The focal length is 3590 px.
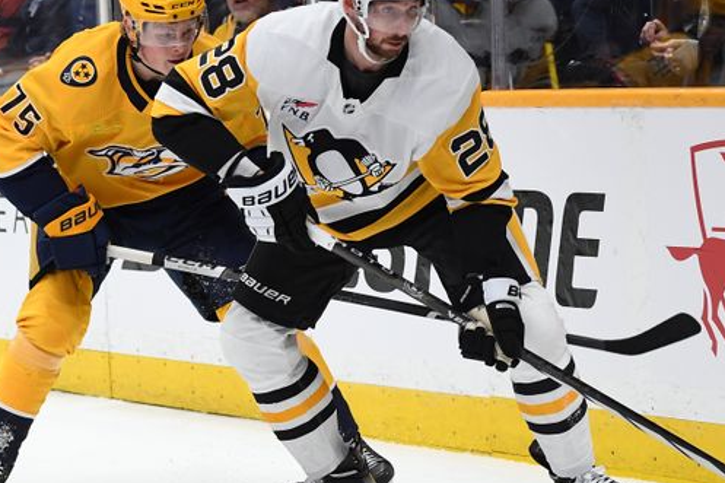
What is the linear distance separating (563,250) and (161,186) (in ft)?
3.13

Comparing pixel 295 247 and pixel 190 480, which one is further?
pixel 190 480

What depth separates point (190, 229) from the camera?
26.3 ft

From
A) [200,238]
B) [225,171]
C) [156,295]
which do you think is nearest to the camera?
[225,171]

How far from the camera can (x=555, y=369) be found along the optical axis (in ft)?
21.7

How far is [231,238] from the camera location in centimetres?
800

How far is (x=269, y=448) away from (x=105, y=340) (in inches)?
67.5

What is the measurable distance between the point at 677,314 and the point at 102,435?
231 centimetres

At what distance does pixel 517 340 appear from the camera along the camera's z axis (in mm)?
6490

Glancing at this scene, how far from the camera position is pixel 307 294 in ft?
23.1

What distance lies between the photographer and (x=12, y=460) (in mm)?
7512

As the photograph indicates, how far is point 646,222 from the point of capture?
7881mm

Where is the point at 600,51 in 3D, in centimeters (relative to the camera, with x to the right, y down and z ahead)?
(55, -44, 833)

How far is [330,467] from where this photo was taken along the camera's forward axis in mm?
7216

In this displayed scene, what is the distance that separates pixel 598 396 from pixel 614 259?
58.6 inches

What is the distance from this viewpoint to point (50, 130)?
755 cm

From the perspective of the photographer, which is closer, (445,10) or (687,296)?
(687,296)

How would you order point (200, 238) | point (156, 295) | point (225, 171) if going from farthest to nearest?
point (156, 295) > point (200, 238) > point (225, 171)

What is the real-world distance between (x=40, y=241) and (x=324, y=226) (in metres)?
0.74

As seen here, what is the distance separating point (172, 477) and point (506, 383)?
0.82m

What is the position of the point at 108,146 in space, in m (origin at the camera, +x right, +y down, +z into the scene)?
(-0.54, -0.20, 7.69)

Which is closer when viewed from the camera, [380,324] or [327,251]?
[327,251]

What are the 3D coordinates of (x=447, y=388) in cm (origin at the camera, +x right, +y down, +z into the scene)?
(21, 36, 879)
